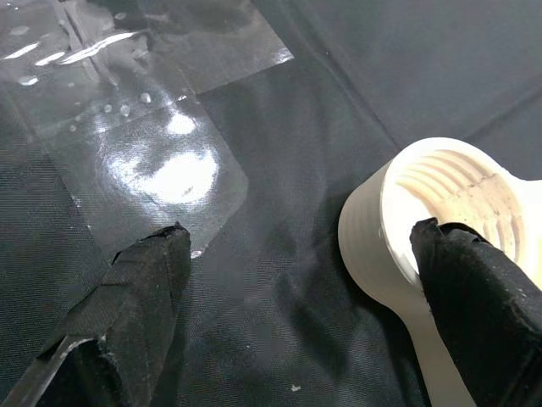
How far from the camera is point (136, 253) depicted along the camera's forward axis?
7.1 centimetres

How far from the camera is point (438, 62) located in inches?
8.22

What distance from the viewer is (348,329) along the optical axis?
130mm

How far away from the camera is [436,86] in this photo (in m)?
0.201

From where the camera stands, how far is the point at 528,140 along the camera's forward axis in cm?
20.6

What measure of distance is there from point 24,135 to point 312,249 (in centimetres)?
11.6

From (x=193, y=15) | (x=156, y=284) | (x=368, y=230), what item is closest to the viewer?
(x=156, y=284)

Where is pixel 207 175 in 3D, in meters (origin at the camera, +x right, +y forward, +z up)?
(-0.025, 0.137, 0.009)

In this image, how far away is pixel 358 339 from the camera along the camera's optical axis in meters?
0.130

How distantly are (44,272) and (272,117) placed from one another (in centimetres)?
10.9

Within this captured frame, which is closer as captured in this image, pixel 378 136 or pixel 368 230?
pixel 368 230

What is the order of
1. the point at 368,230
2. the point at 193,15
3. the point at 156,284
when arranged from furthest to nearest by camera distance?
the point at 193,15 > the point at 368,230 > the point at 156,284

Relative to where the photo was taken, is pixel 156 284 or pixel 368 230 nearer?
pixel 156 284

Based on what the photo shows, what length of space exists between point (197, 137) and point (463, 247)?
4.13 inches

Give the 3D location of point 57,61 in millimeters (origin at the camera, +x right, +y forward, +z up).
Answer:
(-86, 137, 55)

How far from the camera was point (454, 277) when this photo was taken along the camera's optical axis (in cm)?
8.0

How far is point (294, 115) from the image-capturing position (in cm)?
16.4

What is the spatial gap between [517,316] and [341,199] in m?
0.095

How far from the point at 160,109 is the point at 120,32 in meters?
0.043

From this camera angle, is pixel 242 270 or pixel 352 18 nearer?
pixel 242 270

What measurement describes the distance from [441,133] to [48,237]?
0.193 metres

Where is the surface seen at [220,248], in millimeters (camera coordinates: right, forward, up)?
(-19, 131, -20)

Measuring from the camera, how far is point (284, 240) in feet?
0.454
